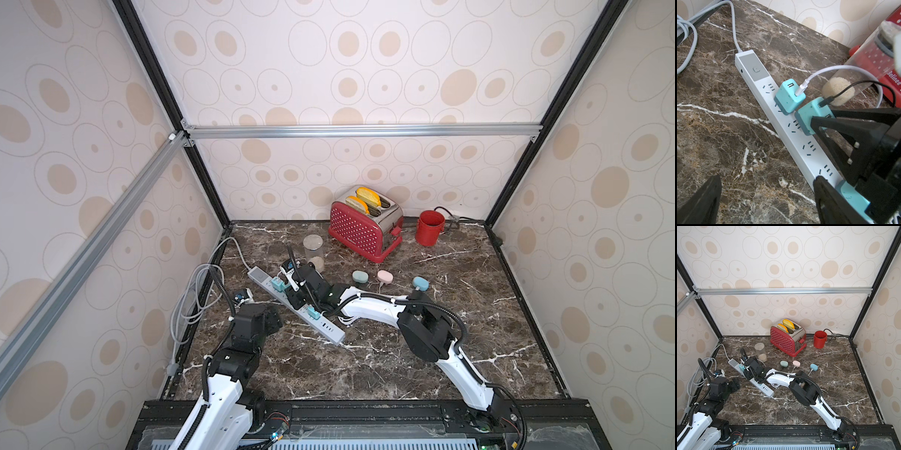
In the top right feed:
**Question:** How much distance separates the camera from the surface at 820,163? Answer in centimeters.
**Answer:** 22

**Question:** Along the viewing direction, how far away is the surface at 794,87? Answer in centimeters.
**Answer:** 20

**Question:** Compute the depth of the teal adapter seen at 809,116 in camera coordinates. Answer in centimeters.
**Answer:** 19

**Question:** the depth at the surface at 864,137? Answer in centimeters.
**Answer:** 12

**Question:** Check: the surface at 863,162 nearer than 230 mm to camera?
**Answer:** Yes

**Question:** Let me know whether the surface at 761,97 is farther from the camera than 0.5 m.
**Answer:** No

